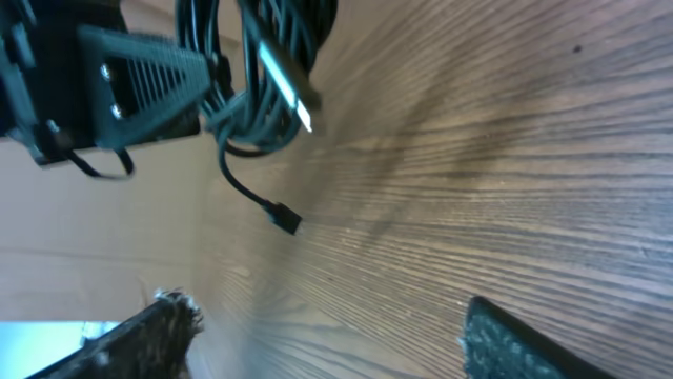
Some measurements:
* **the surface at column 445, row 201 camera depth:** 219 millimetres.
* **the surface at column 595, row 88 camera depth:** 156 millimetres.
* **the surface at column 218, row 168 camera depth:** 845 millimetres.
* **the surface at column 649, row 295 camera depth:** 128 millimetres.
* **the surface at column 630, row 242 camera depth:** 135 millimetres.
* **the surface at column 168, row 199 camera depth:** 868 millimetres.
